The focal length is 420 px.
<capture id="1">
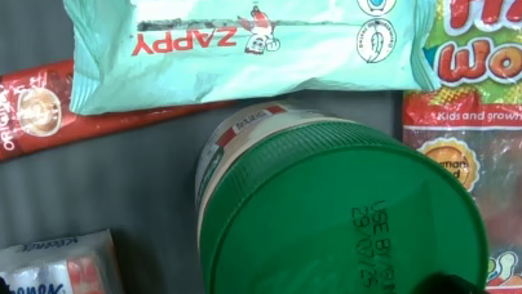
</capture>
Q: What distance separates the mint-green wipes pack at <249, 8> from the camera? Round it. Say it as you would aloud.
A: Thirteen centimetres.
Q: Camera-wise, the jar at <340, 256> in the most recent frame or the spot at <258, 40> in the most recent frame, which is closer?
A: The jar at <340, 256> in the most recent frame.
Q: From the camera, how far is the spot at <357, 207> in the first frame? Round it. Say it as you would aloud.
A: Nine centimetres.
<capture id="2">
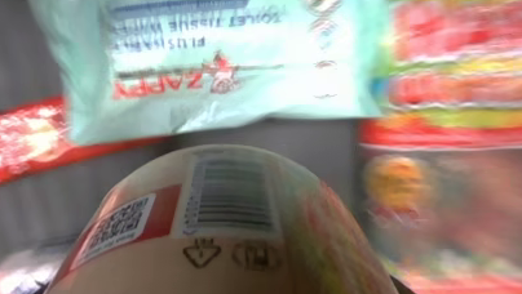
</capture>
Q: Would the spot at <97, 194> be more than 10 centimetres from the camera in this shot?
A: Yes.
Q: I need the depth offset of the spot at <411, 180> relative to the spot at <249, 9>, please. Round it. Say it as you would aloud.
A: Three centimetres.
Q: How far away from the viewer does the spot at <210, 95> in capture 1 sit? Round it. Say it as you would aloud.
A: Fourteen centimetres.
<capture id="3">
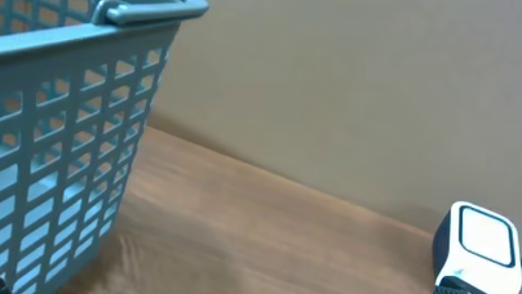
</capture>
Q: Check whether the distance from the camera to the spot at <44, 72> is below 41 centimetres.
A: Yes.
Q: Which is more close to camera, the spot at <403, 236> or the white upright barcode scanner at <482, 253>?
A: The white upright barcode scanner at <482, 253>.
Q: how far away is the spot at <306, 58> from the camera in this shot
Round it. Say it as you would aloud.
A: Sixty-three centimetres.
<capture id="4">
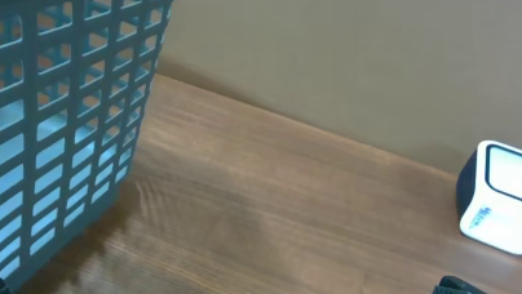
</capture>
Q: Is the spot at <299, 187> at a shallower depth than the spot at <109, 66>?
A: No.
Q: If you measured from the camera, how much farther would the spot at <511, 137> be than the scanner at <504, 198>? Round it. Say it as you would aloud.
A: Eleven centimetres.
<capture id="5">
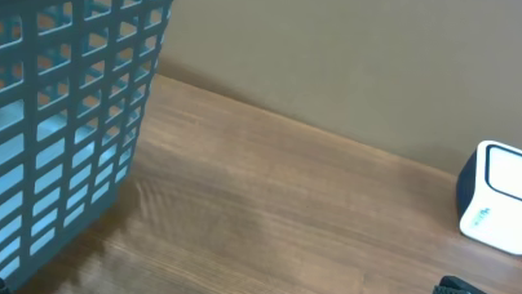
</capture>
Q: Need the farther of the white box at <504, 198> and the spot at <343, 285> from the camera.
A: The white box at <504, 198>.
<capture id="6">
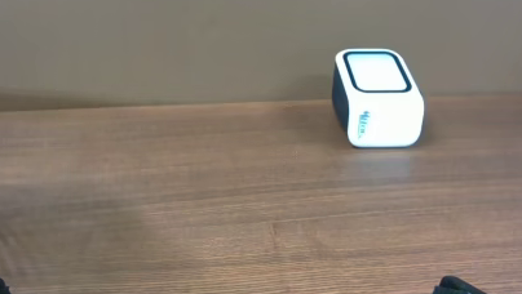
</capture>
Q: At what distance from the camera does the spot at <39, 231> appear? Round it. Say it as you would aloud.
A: Thirty-six centimetres.
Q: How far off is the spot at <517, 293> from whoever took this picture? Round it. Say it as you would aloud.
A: Thirty-three centimetres.
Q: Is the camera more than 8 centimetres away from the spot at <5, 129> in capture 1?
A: Yes.
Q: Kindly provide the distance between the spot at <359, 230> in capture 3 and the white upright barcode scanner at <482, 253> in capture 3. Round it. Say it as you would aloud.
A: Sixteen centimetres.
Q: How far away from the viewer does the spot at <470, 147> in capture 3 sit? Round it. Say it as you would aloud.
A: Sixty-three centimetres.
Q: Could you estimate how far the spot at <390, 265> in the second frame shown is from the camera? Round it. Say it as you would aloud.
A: Twenty centimetres.
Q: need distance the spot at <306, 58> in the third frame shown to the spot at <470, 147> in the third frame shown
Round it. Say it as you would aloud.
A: Twenty-seven centimetres.
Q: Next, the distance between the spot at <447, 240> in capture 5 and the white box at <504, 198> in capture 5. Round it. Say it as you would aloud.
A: Eight centimetres.
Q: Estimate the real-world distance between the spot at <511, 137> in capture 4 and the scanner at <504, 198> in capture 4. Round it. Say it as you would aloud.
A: Fifteen centimetres.
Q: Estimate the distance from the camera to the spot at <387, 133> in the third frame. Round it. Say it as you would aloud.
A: Sixty-five centimetres.
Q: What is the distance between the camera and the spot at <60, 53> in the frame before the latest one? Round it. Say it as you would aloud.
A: Twenty-three centimetres.
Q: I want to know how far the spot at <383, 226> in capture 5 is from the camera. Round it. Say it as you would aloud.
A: Fifty-three centimetres.
